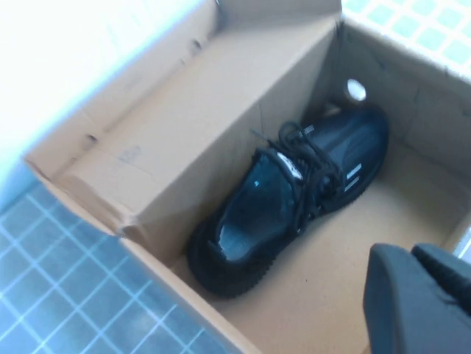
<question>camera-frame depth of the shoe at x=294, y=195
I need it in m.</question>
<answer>0.43 metres</answer>
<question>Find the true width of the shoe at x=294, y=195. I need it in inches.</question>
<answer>4 inches</answer>
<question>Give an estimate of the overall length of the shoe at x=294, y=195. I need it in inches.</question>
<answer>11 inches</answer>
